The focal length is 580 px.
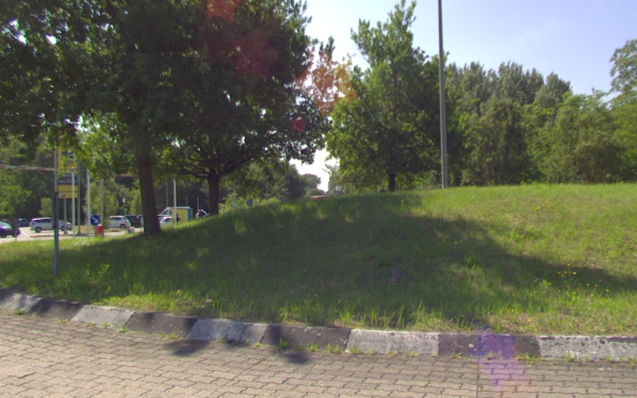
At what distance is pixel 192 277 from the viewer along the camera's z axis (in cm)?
857

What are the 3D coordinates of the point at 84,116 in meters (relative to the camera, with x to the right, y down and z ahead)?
(-4.16, -1.43, 10.41)

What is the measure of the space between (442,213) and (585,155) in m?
27.0

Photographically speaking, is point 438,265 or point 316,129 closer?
point 438,265

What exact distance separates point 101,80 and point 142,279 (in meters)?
3.88

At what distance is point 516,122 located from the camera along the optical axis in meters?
40.7

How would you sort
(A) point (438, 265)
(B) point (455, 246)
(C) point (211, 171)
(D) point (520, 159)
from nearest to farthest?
(A) point (438, 265)
(B) point (455, 246)
(C) point (211, 171)
(D) point (520, 159)

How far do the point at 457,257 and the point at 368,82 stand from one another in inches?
750

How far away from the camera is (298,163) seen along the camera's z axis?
25422mm

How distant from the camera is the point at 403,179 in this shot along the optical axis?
30.2 m

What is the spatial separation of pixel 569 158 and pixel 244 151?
21.9 m

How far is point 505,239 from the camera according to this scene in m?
9.03

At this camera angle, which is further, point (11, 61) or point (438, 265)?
point (11, 61)

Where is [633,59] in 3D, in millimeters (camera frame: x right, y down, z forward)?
(22582, -9759, 40236)

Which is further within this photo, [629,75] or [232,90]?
[629,75]

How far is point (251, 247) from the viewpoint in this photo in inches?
407

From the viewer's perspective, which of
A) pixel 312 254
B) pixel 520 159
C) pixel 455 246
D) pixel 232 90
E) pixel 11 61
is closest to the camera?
pixel 455 246

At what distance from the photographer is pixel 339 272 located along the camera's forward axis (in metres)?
8.09

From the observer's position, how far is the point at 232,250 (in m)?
10.5

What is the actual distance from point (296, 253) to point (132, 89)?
388cm

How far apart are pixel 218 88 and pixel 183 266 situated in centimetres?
313

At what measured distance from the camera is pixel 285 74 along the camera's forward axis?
41.3 ft

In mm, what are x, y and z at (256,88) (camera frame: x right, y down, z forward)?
(-1200, -2105, 11254)
